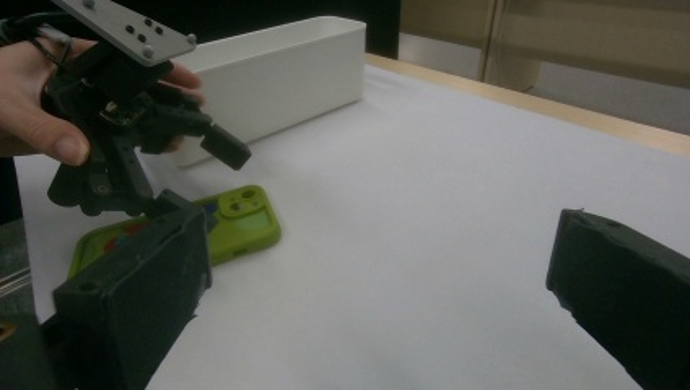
Ranking the white bin near x=277, y=73 and the spot at pixel x=345, y=104 by distance from the camera, which comes out farther? -> The spot at pixel x=345, y=104
Ranking the spot at pixel x=505, y=288 and the spot at pixel x=69, y=238 by distance from the camera, which comes out farther? -> The spot at pixel x=69, y=238
Ranking the spot at pixel x=668, y=329 and the spot at pixel x=254, y=103 by distance from the camera, which comes out farther? -> The spot at pixel x=254, y=103
